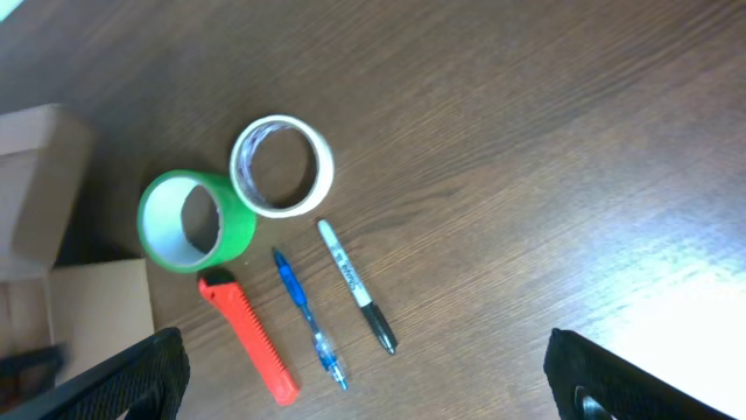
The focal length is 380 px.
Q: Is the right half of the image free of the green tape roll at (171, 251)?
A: yes
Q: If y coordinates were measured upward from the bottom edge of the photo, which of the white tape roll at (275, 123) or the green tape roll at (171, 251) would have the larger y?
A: the white tape roll
